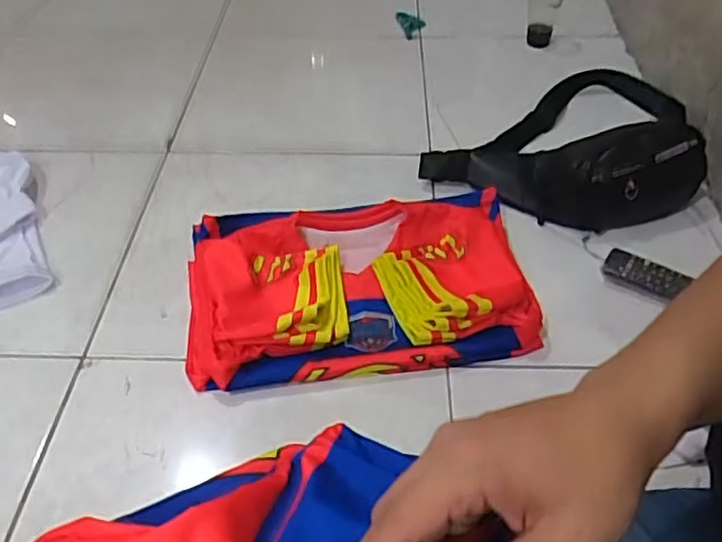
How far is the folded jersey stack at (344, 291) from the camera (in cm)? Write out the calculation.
Edges: (186, 340), (542, 309)
True span ≈ 42.6 cm
Span in pixels = sqrt((542 - 186)^2 + (340 - 309)^2) = 357 px
Focal length ≈ 650 px
Depth = focal length * true span / span in pixels = 650 * 42.6 / 357 = 77.6 cm
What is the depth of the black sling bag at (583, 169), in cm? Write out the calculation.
Edges: (419, 178), (705, 143)
True span ≈ 42.2 cm
Span in pixels = sqrt((705 - 419)^2 + (178 - 143)^2) = 288 px
Depth = focal length * true span / span in pixels = 650 * 42.2 / 288 = 95.2 cm
